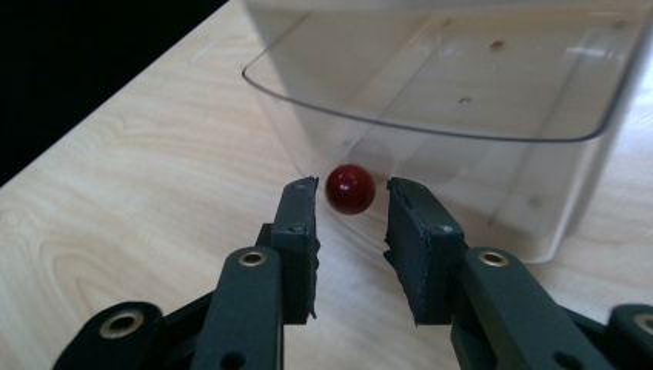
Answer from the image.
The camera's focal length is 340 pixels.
[request] how wide the small red ball at (350, 182) is? (Unit: mm) No need to be exact. Format: JSON
[reply] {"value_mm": 18}
[request] Tell me how far into the scene the small red ball at (350, 182) sits, measured from the camera. (Unit: mm) No need to be exact. Format: JSON
[reply] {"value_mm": 120}
